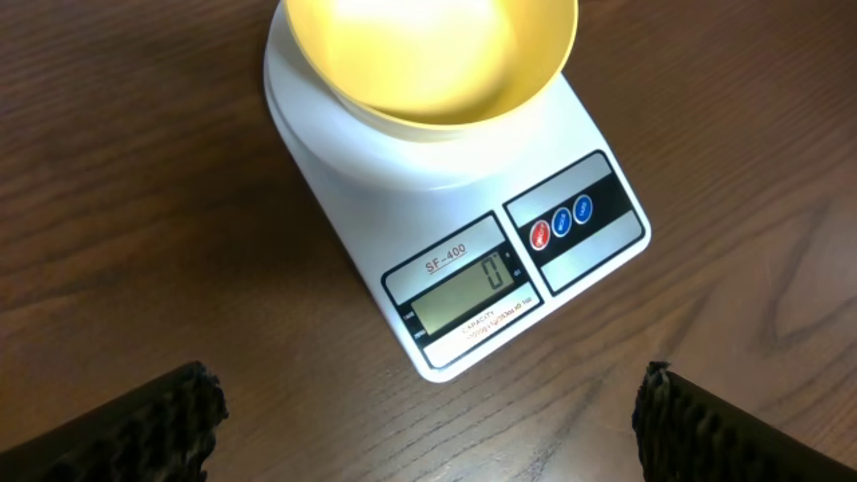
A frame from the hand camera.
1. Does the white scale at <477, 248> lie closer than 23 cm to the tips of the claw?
Yes
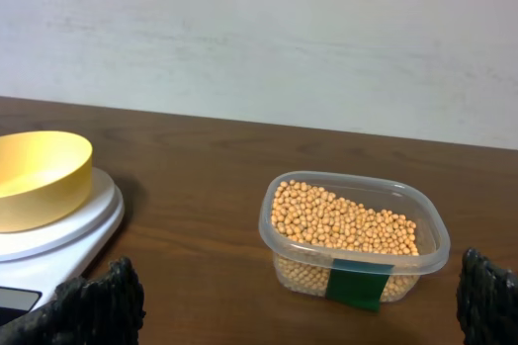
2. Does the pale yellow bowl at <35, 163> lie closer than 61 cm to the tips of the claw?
Yes
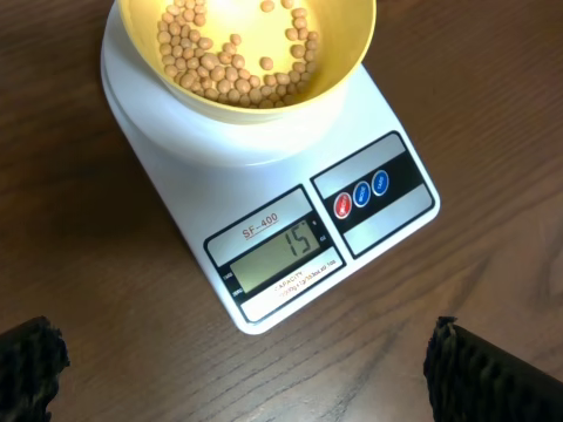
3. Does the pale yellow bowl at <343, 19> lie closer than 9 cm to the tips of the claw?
No
